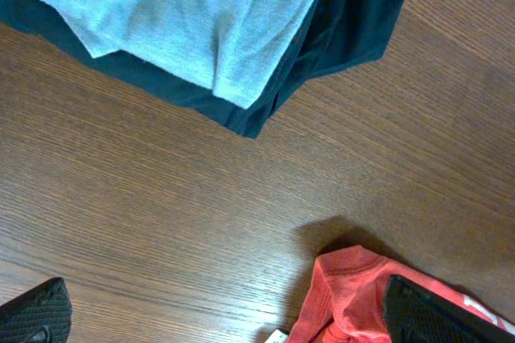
Query: Should someone push the small white tag at [280, 336] rightward, as the camera sees it, to bring it within the gripper's reach?
a. yes
b. no
Result: b
Query: Hand placement for shoving the small white tag at [280, 336] away from the gripper: right or left side of it, from the camera's view?
a. left
b. right
Result: a
